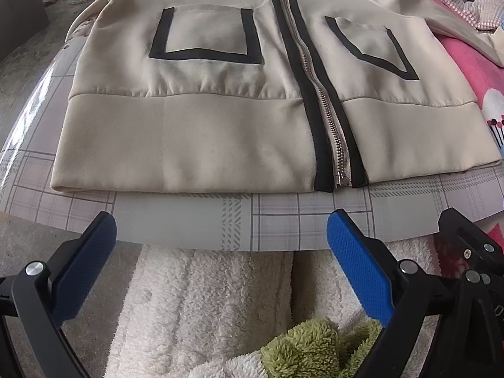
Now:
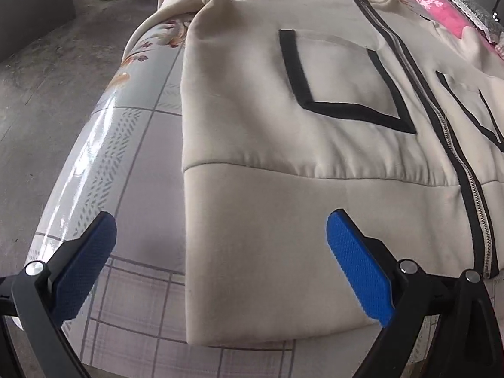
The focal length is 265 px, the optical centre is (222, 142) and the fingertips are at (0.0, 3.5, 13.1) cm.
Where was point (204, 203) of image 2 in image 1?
[70, 115]
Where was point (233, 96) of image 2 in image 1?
[110, 59]
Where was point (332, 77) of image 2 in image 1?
[185, 34]
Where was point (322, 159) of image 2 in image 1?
[151, 85]
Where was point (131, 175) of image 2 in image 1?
[46, 110]
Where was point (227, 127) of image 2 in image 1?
[94, 75]
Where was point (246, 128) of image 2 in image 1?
[107, 74]
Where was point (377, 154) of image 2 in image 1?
[196, 78]
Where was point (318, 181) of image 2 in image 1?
[144, 99]
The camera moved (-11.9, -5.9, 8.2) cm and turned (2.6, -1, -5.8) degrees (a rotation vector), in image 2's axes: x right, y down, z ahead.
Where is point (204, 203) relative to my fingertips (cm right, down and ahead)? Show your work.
Same point in image 1: (70, 115)
Lens distortion: too large to triangulate
Estimated depth ≈ 13.0 cm
Right of the camera = (x - centre x) * depth / focal length = (204 - 222) * 13.0 / 265 = -0.9 cm
Down from the camera = (y - centre y) * depth / focal length = (203 - 142) * 13.0 / 265 = 3.0 cm
From the fingertips = (right, down, depth) - fingertips = (-0.9, 3.0, 13.0) - (0.0, 3.5, 13.1) = (-0.9, -0.5, -0.1) cm
Between the fingers? yes
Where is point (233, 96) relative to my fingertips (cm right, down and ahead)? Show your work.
Same point in image 1: (110, 59)
Lens distortion: too large to triangulate
Estimated depth ≈ 18.3 cm
Right of the camera = (x - centre x) * depth / focal length = (233 - 222) * 18.3 / 265 = 0.8 cm
Down from the camera = (y - centre y) * depth / focal length = (96 - 142) * 18.3 / 265 = -3.2 cm
From the fingertips = (right, down, depth) - fingertips = (0.8, -3.2, 18.3) - (0.0, 3.5, 13.1) = (0.8, -6.7, 5.2) cm
Between the fingers? no
